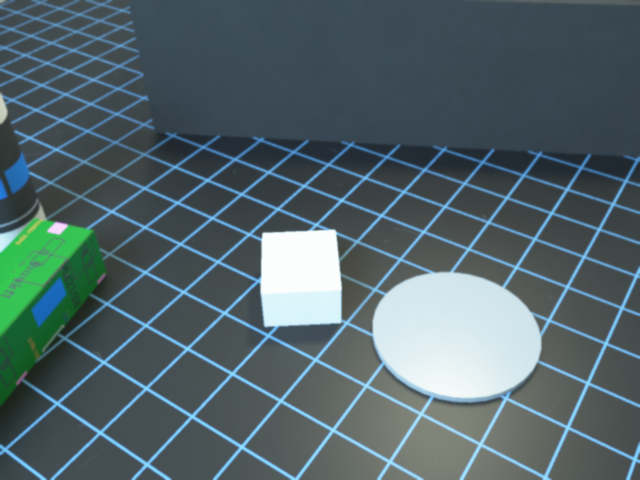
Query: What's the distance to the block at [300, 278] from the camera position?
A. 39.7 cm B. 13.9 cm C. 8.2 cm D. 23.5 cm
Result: A
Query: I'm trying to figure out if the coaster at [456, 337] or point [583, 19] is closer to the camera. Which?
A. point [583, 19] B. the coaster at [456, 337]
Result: B
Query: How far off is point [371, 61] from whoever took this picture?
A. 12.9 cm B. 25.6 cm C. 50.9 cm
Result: C
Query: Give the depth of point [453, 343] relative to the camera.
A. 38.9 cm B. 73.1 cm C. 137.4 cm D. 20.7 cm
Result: A
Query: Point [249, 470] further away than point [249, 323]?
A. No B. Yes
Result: A
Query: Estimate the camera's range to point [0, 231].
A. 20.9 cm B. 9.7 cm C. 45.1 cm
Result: C
